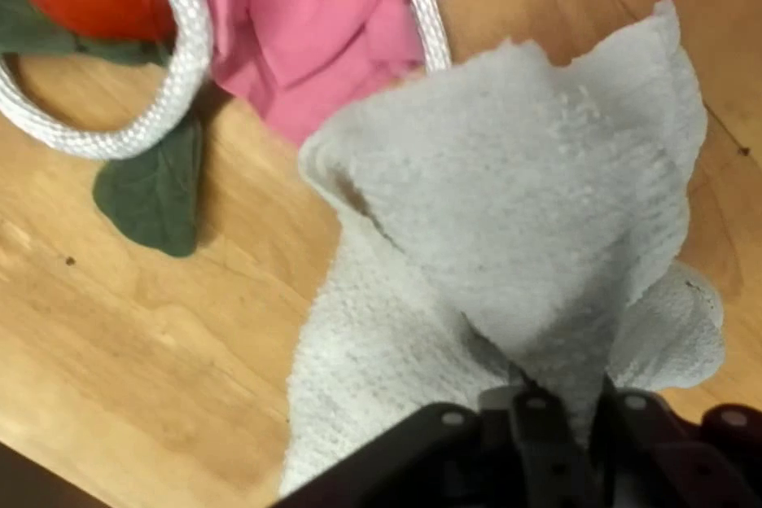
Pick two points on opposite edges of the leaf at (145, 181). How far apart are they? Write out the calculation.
Real size ≈ 5.6 cm
Edge pixels: (94, 178), (202, 185)
Size in the image = √((202 - 94)² + (185 - 178)²) = 108 px
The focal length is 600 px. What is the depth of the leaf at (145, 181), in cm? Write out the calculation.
Depth = focal length · real size / size in the image = 600 · 5.6 / 108 = 31.1 cm
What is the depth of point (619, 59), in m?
0.15
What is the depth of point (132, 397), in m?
0.38
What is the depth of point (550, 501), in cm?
8.9
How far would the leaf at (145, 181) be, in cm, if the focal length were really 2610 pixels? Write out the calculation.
Depth = focal length · real size / size in the image = 2610 · 5.6 / 108 = 135.3 cm
